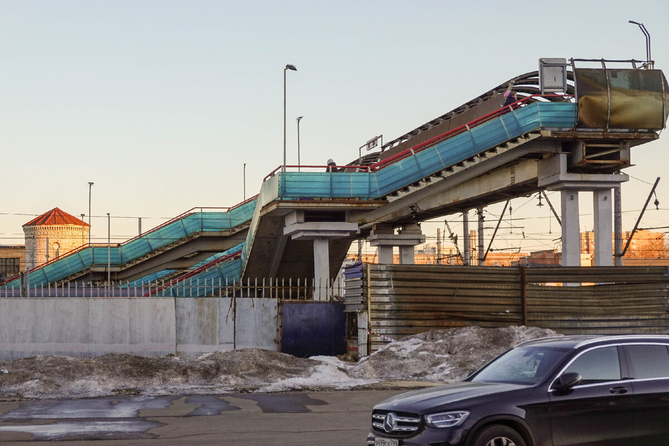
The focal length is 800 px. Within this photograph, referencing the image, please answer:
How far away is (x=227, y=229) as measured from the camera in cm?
4197

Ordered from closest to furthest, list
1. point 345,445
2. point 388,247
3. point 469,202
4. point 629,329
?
point 345,445 → point 629,329 → point 469,202 → point 388,247

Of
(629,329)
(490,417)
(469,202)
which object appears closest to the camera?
(490,417)

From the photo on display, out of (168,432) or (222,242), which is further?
(222,242)

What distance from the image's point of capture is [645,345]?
8.65 metres

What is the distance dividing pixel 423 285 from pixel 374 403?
729 cm

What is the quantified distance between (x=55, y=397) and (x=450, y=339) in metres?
9.85

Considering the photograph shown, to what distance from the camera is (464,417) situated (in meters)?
7.65

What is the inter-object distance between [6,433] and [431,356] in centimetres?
1145

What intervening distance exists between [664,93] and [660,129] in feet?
4.19

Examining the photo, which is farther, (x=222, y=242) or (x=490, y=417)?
(x=222, y=242)

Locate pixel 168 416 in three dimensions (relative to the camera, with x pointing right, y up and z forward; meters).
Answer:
(-2.80, -3.26, 13.52)

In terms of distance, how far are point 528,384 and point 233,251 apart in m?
31.0

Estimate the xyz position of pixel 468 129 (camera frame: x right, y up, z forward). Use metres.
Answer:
(5.02, 3.50, 30.00)

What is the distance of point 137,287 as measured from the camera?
2591cm

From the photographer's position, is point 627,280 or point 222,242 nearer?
point 627,280

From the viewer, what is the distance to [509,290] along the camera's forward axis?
73.7ft

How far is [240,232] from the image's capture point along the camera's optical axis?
42406mm

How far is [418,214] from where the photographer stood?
35812 millimetres

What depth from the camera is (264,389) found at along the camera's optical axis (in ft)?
57.3

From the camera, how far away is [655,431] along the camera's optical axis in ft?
27.3

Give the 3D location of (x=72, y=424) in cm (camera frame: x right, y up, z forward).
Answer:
(-409, -315, 1252)

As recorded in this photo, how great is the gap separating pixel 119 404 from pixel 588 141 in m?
20.2
